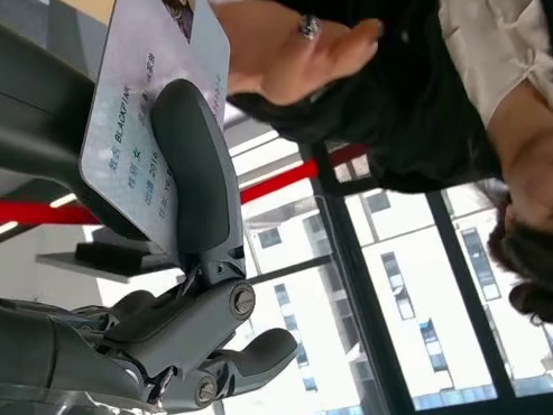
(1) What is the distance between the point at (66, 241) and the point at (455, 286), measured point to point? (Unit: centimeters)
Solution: 260
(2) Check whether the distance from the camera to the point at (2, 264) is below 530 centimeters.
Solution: Yes
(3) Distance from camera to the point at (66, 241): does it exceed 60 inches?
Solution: Yes
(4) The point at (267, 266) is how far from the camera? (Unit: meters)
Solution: 3.86
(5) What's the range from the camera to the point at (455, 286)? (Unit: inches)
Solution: 133
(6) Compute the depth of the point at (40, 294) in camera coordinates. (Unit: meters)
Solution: 3.08
